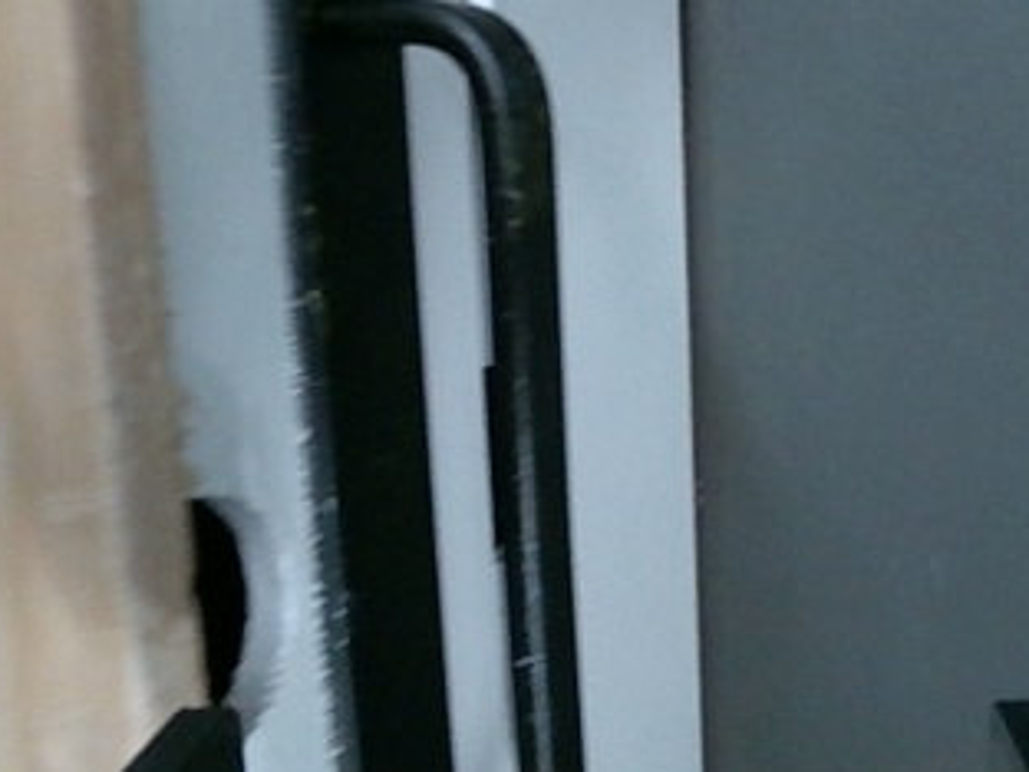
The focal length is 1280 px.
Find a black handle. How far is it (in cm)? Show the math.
Pixel: (351, 24)
Edges: (326, 474), (563, 454)
Size in the image = √((563 − 326)² + (474 − 454)²) = 238 px
Physical size ≈ 3.6 cm
Distance = focal length × physical size ÷ size in the image = 1280 × 3.6 ÷ 238 = 19.4 cm
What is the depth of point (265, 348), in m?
0.182
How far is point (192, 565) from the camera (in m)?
0.168
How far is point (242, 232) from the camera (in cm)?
17.6
